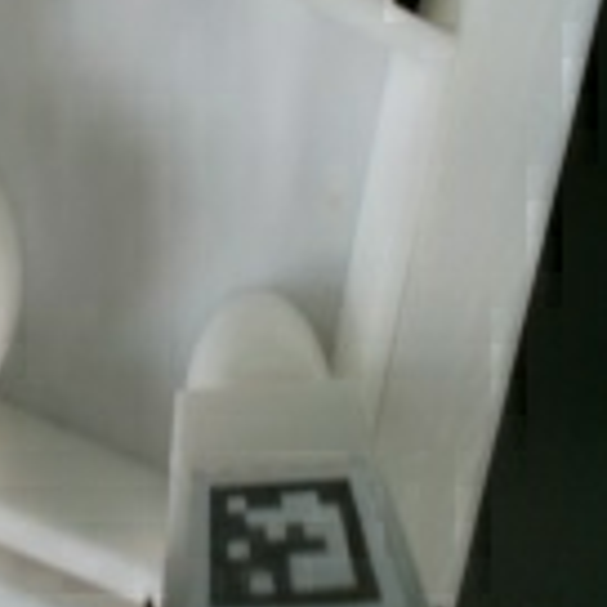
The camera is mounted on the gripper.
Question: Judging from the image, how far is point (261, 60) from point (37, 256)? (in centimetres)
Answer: 5.2 centimetres

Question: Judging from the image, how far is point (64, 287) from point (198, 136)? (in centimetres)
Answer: 3.4 centimetres

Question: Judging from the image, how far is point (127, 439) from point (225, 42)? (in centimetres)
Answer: 5.3 centimetres

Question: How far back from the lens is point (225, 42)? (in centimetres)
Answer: 14.2 centimetres

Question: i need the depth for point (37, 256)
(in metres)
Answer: 0.144 metres

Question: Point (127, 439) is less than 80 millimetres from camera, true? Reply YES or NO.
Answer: NO

